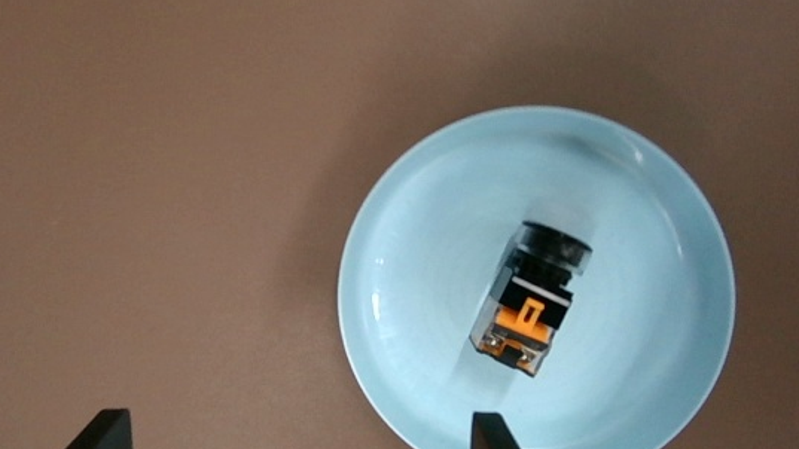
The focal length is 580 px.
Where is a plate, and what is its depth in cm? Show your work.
Pixel: (423, 265)
Opposite edges: (338, 280), (734, 306)
Size in the image = sqrt((734 - 338)^2 + (306 - 280)^2) = 397 px
True size ≈ 18.5 cm
Distance from the camera = focal length * true size / size in the image = 580 * 18.5 / 397 = 27.0 cm
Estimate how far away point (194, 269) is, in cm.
31.4
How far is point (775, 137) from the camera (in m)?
0.277
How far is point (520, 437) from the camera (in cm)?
29.0
